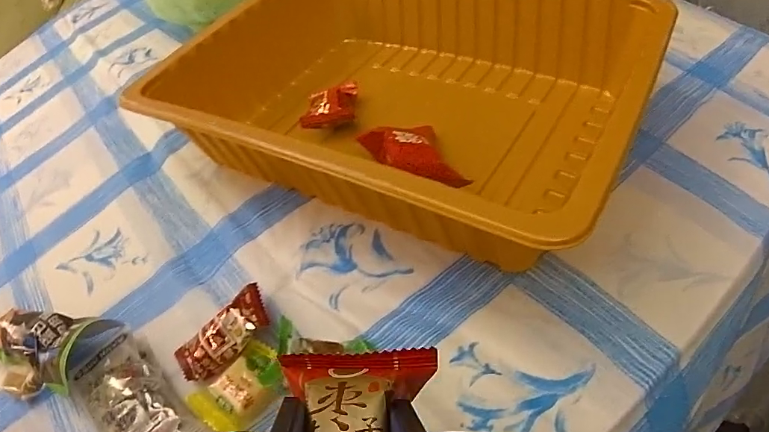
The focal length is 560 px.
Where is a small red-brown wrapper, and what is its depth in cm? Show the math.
Location: (225, 336)
Opposite edges: (183, 375), (262, 302)
Apparent span = sqrt((262 - 183)**2 + (375 - 302)**2) = 108 px
True span ~ 5.1 cm
Distance from the camera = focal length * true span / apparent span = 560 * 5.1 / 108 = 26.4 cm
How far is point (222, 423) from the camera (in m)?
0.233
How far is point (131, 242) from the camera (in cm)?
33.1
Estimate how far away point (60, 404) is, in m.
0.267
